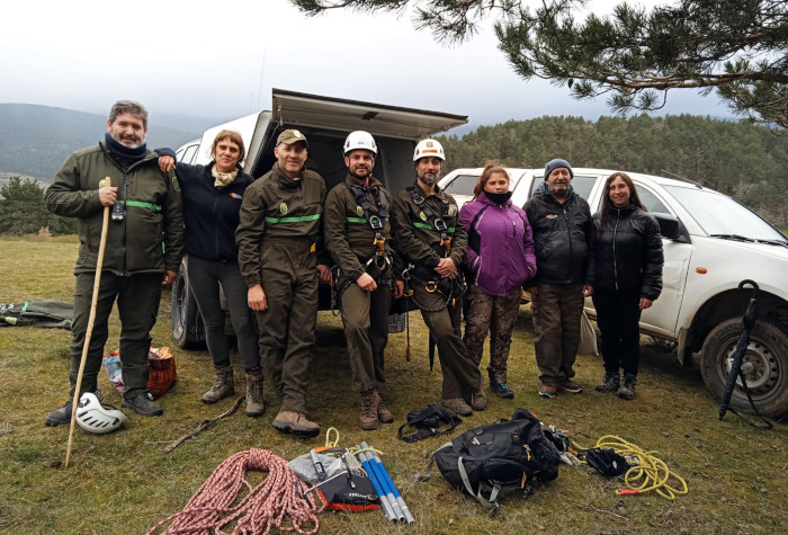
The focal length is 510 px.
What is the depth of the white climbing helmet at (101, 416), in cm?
356.9
